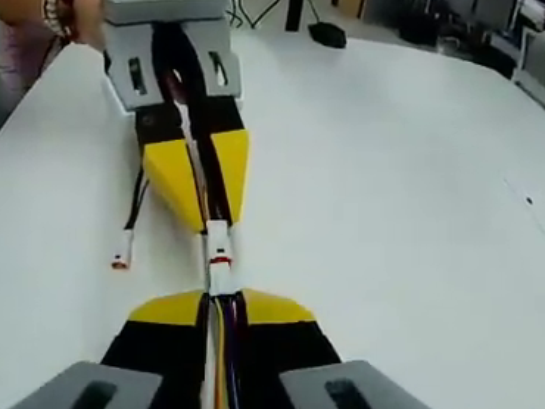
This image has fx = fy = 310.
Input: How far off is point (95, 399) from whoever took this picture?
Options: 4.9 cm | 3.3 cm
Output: 4.9 cm
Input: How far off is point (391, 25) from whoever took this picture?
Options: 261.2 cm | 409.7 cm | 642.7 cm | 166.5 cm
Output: 409.7 cm
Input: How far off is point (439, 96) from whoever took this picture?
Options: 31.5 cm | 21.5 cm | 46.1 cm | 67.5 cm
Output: 46.1 cm
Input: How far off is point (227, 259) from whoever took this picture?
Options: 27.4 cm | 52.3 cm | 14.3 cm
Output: 14.3 cm
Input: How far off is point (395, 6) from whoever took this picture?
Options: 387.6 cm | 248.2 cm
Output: 387.6 cm
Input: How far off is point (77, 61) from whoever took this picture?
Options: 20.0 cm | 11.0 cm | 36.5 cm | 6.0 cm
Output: 36.5 cm
